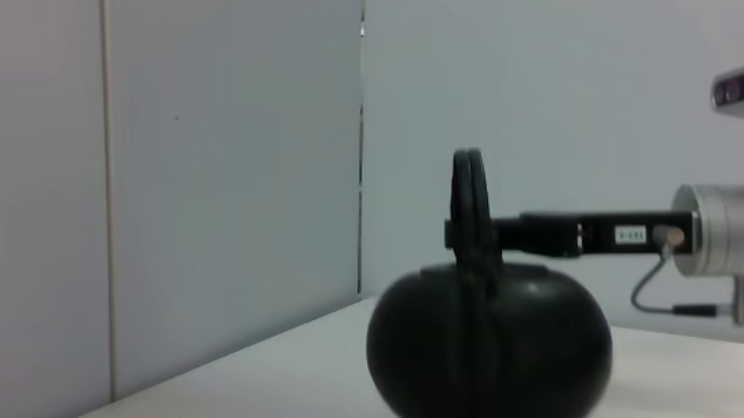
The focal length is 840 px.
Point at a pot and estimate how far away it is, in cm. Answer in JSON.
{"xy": [488, 356], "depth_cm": 37.9}
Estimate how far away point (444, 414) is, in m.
0.39
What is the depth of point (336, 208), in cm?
90.5
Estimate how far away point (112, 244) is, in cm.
61.9
